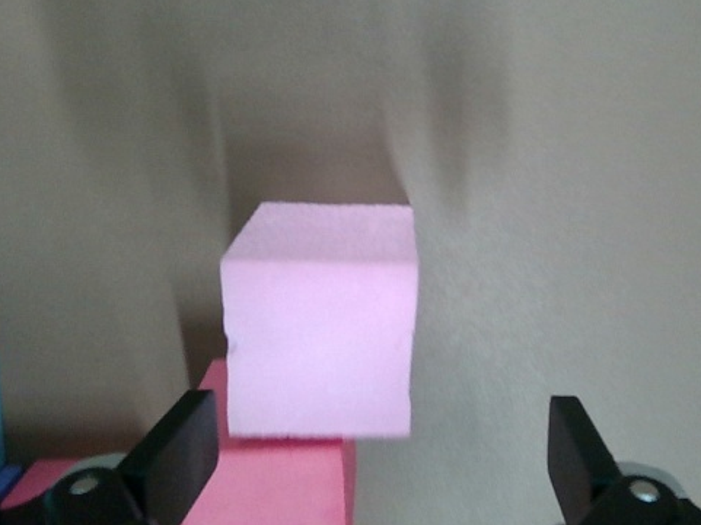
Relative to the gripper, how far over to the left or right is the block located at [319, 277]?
It's 0.018 metres left.
